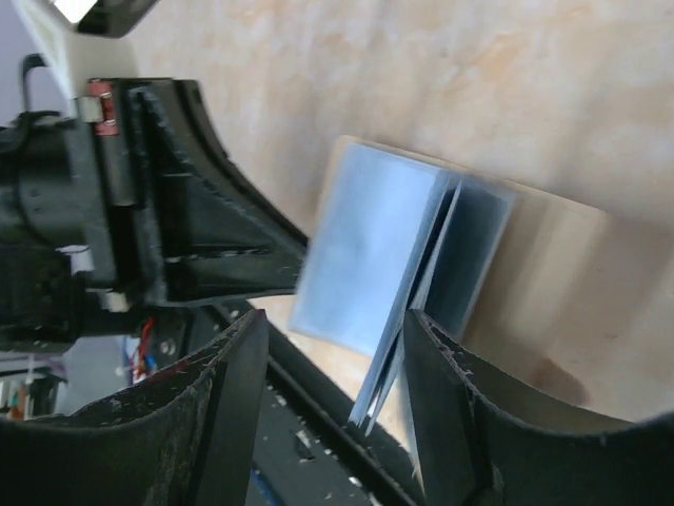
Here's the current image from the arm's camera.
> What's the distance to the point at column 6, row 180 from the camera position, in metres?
0.195
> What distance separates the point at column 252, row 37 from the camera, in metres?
0.337
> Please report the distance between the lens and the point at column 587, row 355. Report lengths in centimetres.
15.5
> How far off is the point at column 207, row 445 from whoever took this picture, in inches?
3.2
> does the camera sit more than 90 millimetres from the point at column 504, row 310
yes
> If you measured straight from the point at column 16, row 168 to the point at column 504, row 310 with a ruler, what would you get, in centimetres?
21.1
